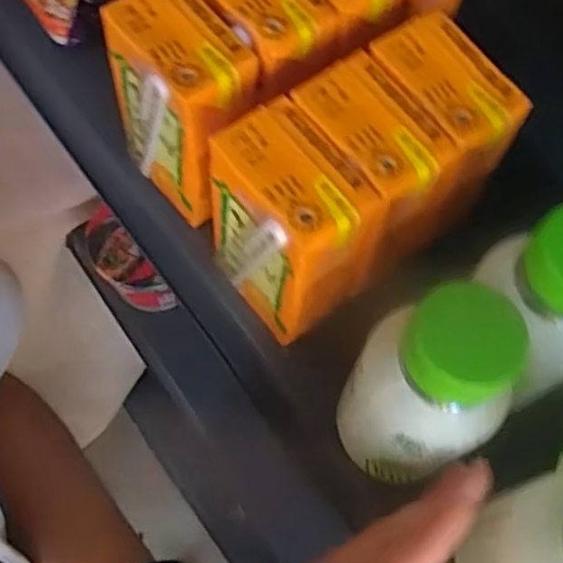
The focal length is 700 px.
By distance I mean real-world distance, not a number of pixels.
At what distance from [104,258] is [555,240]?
62.6 centimetres

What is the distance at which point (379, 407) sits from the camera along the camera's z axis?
26.2 cm

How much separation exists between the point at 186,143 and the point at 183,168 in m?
0.020

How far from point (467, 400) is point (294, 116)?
0.447 feet

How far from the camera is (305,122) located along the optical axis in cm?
29.2

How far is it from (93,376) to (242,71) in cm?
97.9

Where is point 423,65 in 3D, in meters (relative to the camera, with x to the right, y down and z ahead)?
(0.063, -0.096, 0.311)

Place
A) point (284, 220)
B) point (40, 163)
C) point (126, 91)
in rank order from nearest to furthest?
point (284, 220)
point (126, 91)
point (40, 163)

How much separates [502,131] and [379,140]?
5.6 centimetres

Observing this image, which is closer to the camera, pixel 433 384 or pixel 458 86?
pixel 433 384

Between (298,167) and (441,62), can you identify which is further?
(441,62)

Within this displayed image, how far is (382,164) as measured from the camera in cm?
28.6

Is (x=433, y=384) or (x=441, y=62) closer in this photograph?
(x=433, y=384)

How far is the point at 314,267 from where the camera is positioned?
289 mm

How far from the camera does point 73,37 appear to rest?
0.430 meters

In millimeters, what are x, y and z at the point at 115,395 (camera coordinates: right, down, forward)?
(-292, 200, 1234)

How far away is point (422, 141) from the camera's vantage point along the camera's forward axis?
29.0cm

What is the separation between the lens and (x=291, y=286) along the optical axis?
30.0cm

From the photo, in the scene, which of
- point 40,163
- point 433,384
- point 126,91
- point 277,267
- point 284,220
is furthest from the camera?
point 40,163

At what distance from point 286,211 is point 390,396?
8.2 cm

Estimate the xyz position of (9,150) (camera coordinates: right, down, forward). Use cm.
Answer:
(-27.1, -13.0, 70.3)

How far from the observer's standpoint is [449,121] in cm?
29.8

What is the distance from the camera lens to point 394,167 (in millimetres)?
286
